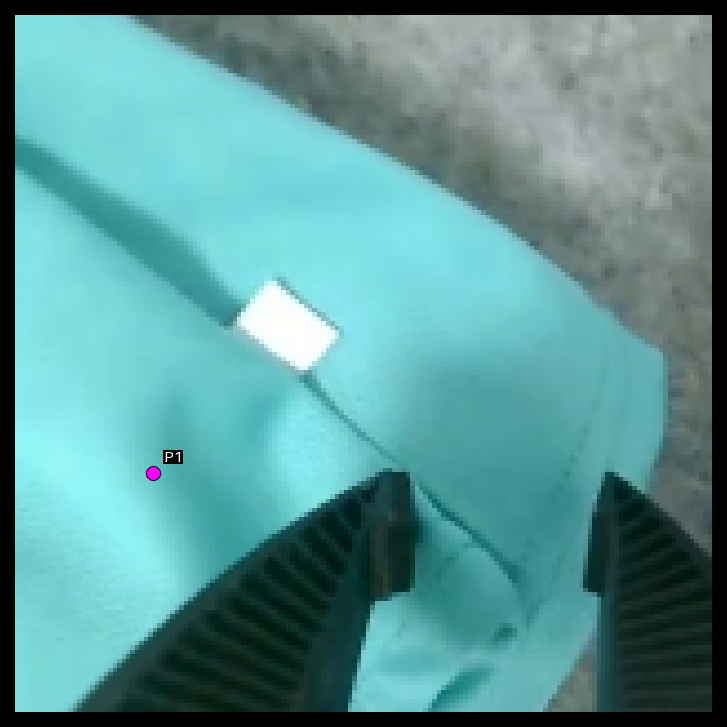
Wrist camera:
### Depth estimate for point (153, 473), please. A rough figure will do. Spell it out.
One hundred twenty millimetres.

